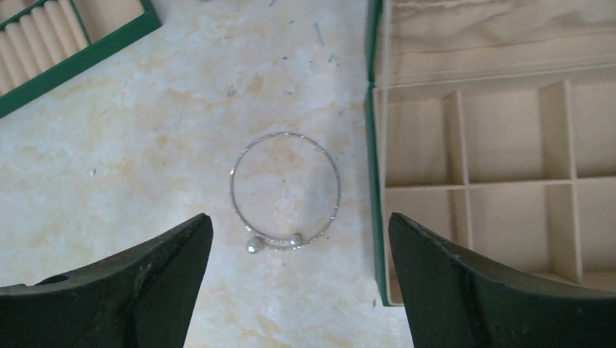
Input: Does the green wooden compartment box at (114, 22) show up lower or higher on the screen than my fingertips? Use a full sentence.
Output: The green wooden compartment box at (114, 22) is higher in the picture.
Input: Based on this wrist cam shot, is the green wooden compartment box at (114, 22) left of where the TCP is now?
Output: yes
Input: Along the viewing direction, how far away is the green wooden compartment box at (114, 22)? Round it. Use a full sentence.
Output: The distance from the camera to the green wooden compartment box at (114, 22) comes out to 32 cm.
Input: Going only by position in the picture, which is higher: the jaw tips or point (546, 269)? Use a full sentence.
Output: In the picture, the jaw tips appear higher than point (546, 269).
